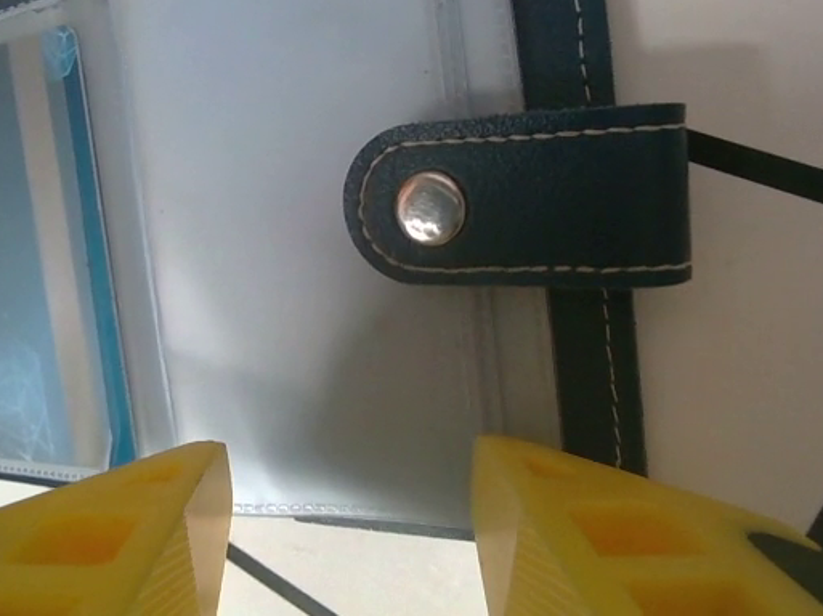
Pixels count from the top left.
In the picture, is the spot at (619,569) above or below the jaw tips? Below.
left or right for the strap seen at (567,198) Right.
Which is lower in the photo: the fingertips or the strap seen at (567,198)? The fingertips.
